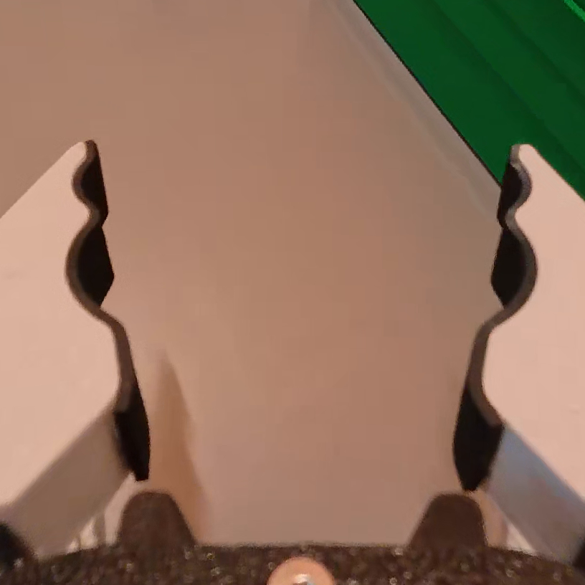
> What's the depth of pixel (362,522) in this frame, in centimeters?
21.7 centimeters.
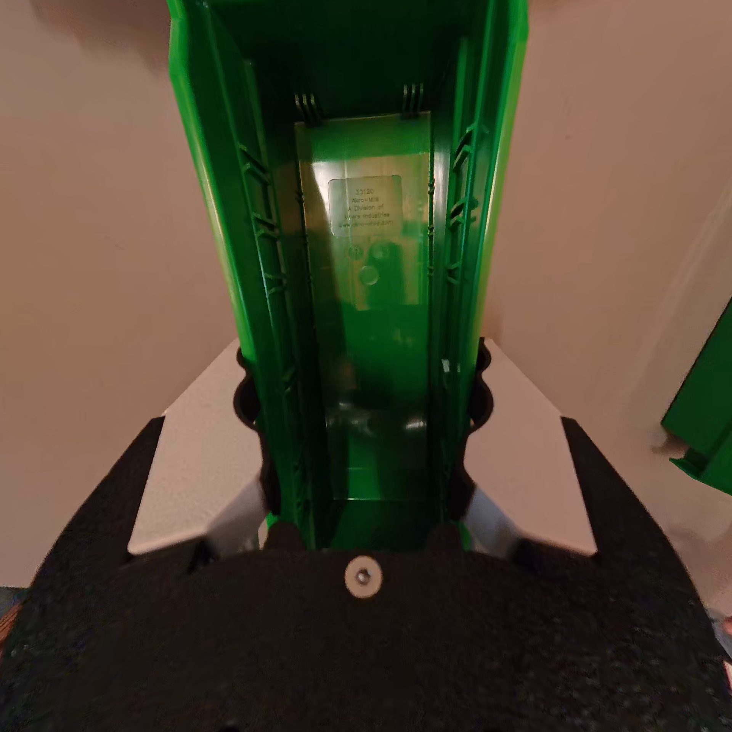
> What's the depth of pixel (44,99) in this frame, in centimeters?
21.6 centimeters.
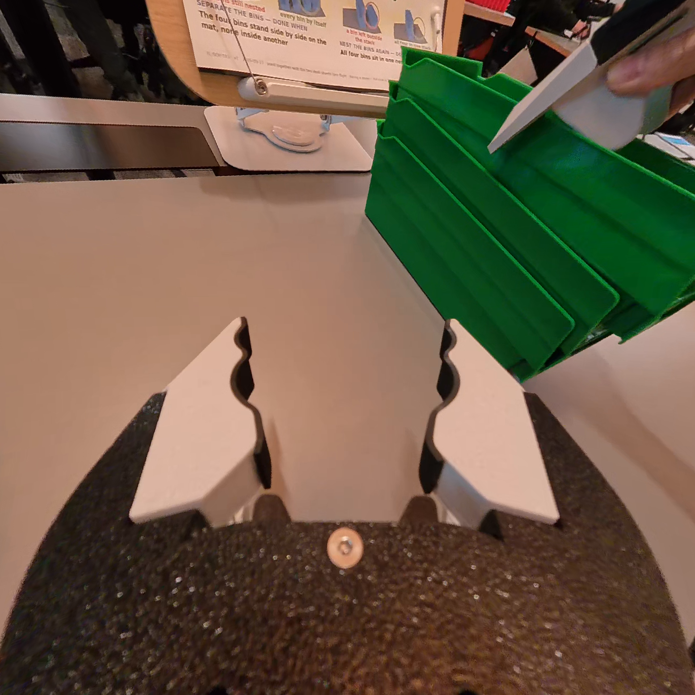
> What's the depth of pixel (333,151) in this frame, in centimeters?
45.3 centimeters.
